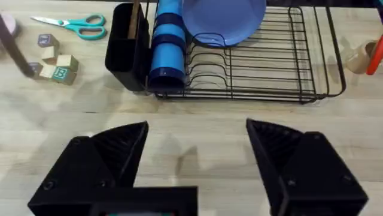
Tell me the distance between the rack at (251, 66) and the black caddy at (123, 48).
=> 30.3 centimeters
How much further away from here is the rack at (251, 66) than the black caddy at (123, 48)?
=> 10.5 centimeters
Which is nearer to us in this shot, the point at (192, 40) or the point at (216, 188)?
=> the point at (216, 188)
Is the point at (368, 49) less than 30 centimeters from the camera? (Y/N)
=> N
How much distance separates the camera from the point at (43, 118)?
=> 48.9 centimeters
how far away is the point at (11, 133) from the camera in this shot
=> 47.7 centimeters
Please tell me the depth of the point at (95, 28) as seen from the camera.
=> 55.8 centimeters
